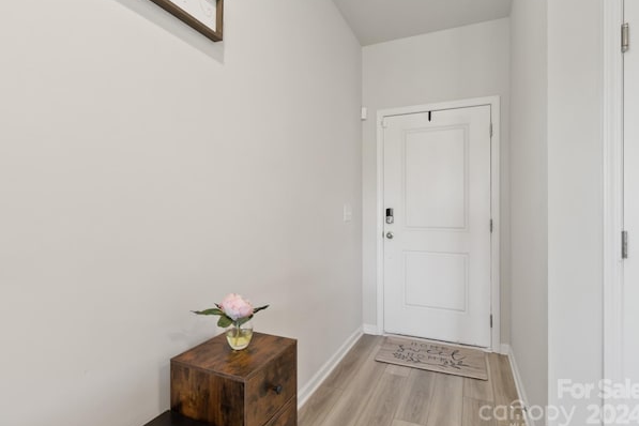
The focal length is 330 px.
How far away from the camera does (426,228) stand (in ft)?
9.24

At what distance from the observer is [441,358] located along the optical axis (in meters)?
2.49

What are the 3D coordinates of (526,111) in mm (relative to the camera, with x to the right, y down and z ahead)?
(1193, -583, 1857)

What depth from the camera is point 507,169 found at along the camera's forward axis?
8.35 feet

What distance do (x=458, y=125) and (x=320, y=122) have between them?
4.13 ft

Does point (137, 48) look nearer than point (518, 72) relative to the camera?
Yes

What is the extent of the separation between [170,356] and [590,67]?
6.36 feet

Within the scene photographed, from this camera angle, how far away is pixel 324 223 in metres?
2.28

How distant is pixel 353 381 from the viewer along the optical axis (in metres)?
2.19

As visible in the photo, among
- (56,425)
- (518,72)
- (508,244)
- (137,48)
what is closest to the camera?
(56,425)

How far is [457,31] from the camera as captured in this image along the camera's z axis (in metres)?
2.74

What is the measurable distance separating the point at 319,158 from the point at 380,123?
1.06m

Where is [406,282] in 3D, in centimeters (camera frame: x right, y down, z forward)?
(78, 62, 291)

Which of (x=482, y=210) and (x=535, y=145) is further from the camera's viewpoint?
(x=482, y=210)

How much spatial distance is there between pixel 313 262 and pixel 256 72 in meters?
1.17

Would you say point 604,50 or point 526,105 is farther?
point 526,105

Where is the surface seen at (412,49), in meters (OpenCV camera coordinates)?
(0.83, -1.46, 2.89)

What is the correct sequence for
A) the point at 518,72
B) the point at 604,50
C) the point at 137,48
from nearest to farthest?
the point at 137,48 → the point at 604,50 → the point at 518,72

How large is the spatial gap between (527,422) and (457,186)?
65.7 inches

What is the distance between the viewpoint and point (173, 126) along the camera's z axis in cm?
115

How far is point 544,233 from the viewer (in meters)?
1.40

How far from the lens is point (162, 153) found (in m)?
1.11

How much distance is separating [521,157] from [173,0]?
1991mm
